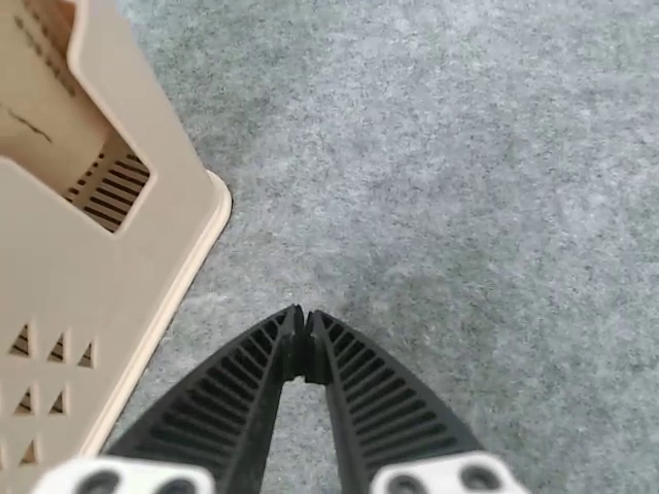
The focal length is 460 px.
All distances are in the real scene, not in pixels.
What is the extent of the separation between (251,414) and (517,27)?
0.723ft

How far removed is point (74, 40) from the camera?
0.315 feet

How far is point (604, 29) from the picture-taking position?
223 mm

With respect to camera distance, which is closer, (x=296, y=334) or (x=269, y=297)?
(x=296, y=334)

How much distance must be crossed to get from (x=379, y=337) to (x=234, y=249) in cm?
6.9

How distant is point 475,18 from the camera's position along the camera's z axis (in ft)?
0.75

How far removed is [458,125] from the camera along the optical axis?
8.22 inches

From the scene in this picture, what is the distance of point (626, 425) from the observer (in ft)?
0.53

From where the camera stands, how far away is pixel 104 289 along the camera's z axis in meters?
0.14

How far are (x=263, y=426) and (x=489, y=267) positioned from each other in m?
0.12

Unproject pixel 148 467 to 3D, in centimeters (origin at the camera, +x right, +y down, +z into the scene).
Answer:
(-3.0, 3.5, 7.4)

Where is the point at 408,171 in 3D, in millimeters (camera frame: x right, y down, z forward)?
(30, -33, 201)

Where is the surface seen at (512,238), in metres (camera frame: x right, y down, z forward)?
(0.070, -0.004, 0.188)

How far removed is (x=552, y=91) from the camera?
0.697 feet

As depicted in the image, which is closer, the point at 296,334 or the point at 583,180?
the point at 296,334

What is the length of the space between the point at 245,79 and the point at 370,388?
0.17 meters

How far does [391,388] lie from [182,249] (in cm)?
11.1

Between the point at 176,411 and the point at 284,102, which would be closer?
the point at 176,411

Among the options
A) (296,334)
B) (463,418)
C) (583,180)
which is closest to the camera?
(296,334)

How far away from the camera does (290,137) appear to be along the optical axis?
0.21 metres

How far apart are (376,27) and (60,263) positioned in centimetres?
18.3

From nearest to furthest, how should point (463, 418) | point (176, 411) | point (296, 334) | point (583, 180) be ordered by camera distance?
point (176, 411) < point (296, 334) < point (463, 418) < point (583, 180)

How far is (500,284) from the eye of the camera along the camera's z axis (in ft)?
0.60
